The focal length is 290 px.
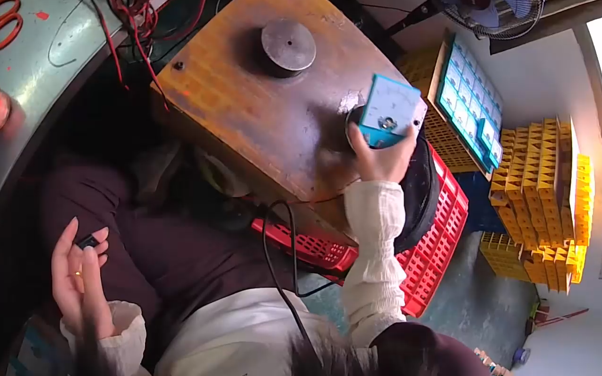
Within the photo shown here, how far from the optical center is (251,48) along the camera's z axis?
419mm

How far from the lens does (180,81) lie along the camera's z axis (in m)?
0.367

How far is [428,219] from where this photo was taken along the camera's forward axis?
0.577 m

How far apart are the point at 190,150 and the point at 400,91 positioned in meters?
0.569

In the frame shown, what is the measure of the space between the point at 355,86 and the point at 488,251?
70.35 inches

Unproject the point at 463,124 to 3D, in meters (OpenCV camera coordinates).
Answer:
(0.674, -0.249, 1.038)

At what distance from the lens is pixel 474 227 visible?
1.654 m

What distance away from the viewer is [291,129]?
0.449m

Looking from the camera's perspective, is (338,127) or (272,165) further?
(338,127)

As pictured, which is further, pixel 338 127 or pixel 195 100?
pixel 338 127

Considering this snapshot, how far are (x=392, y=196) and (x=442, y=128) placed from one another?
3.180 ft

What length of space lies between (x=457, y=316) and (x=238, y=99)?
6.619 feet

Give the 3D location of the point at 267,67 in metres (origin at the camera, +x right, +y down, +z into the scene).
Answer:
(-0.051, -0.192, 0.431)

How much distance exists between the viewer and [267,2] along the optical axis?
423mm

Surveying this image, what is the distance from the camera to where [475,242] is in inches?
67.02

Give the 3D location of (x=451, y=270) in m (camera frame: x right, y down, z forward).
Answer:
(0.962, 0.521, 1.611)

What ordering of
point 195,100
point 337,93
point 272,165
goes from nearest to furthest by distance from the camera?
point 195,100
point 272,165
point 337,93

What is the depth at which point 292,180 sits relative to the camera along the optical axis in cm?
44.5

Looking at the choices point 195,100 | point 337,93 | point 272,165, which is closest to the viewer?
point 195,100

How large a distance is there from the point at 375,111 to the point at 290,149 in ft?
0.477

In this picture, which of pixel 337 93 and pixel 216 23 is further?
pixel 337 93

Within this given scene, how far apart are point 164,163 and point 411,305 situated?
0.764 metres

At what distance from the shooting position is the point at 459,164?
1.339 meters
